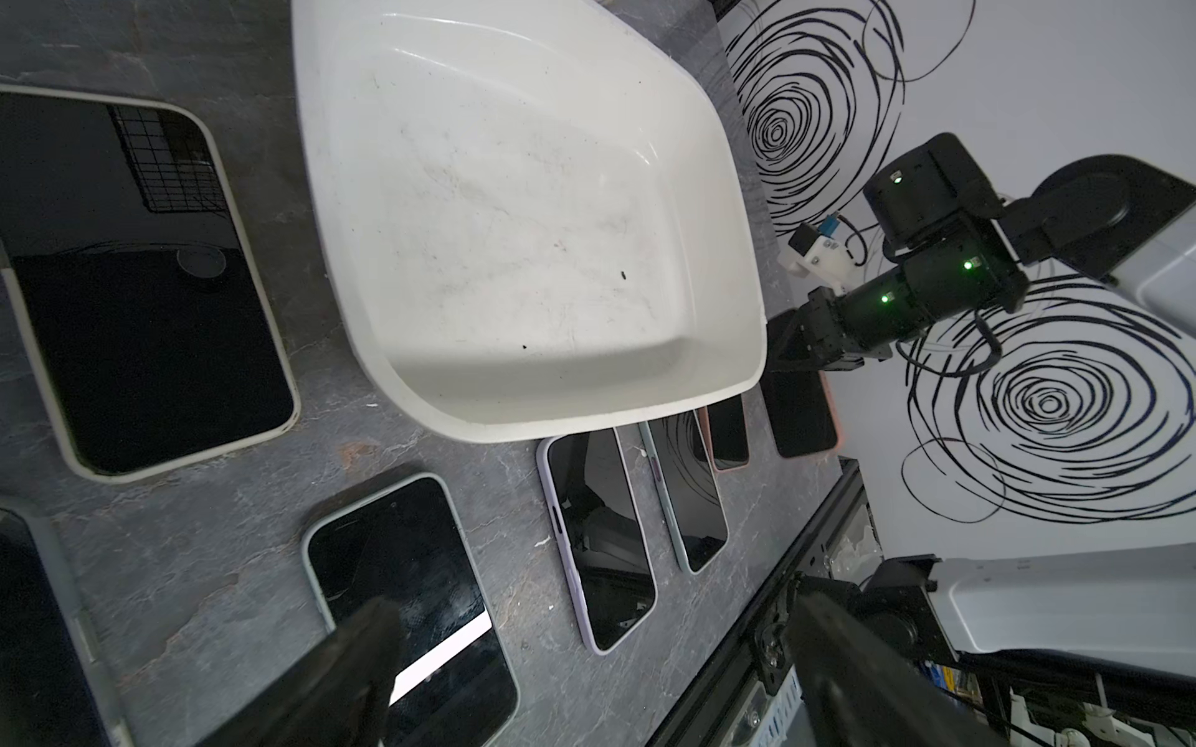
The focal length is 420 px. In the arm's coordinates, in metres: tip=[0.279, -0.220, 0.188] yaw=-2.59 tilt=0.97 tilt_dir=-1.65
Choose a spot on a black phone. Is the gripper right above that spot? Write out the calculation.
Black phone: at (126, 263)
Spot straight below the gripper: (380, 548)
Offset right in the image ≈ -0.113 m
Offset up in the image ≈ 0.113 m
Image right, in the arm's axes = (cos(yaw), sin(yaw)) = (cos(-2.59), sin(-2.59)) = (-0.852, -0.524)
Image up, in the arm's axes = (-sin(yaw), cos(yaw)) = (0.524, -0.852)
Move = offset right * image right + offset up * image up = -0.113 * (-0.852, -0.524) + 0.113 * (0.524, -0.852) = (0.155, -0.037) m
Goal = tip + move = (0.279, -0.220) + (0.155, -0.037) = (0.434, -0.257) m
Distance to move = sqrt(0.155^2 + (-0.037)^2) = 0.159 m
Lined up (within 0.02 m)? 0.159 >= 0.02, so no
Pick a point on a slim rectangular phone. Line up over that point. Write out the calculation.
Slim rectangular phone: at (679, 460)
Spot straight below the gripper: (380, 548)
Offset right in the image ≈ 0.249 m
Offset up in the image ≈ 0.054 m
Image right, in the arm's axes = (cos(yaw), sin(yaw)) = (cos(-2.59), sin(-2.59)) = (-0.852, -0.524)
Image up, in the arm's axes = (-sin(yaw), cos(yaw)) = (0.524, -0.852)
Move = offset right * image right + offset up * image up = 0.249 * (-0.852, -0.524) + 0.054 * (0.524, -0.852) = (-0.184, -0.176) m
Goal = tip + move = (0.279, -0.220) + (-0.184, -0.176) = (0.095, -0.396) m
Distance to move = sqrt((-0.184)^2 + (-0.176)^2) = 0.255 m
Already lined up (within 0.02 m)? 0.255 >= 0.02, so no
